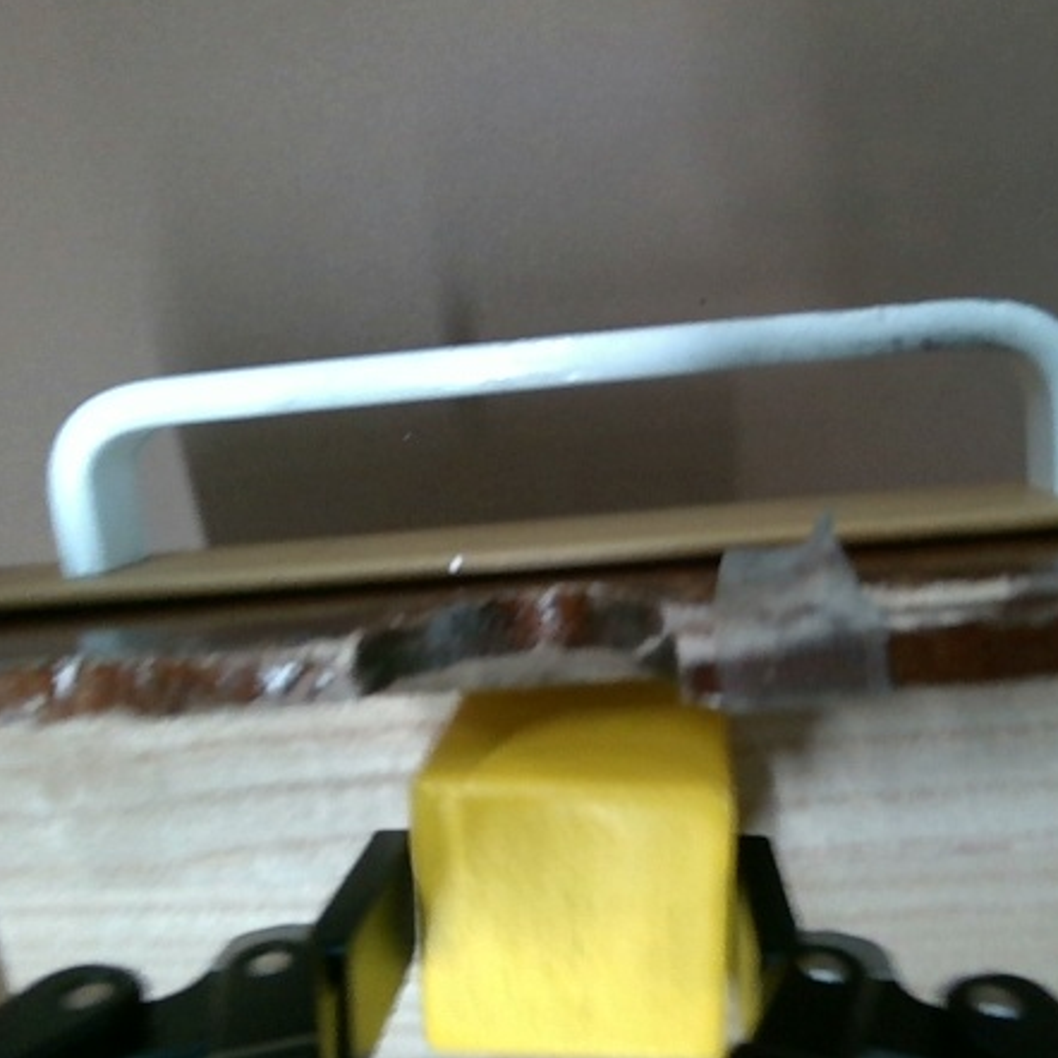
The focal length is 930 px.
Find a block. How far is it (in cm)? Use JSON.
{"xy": [573, 879], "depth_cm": 13.9}
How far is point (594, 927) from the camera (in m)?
0.140
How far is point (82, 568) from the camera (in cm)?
15.3
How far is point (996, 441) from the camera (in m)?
0.284
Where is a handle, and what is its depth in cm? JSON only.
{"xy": [582, 355], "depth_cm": 14.0}
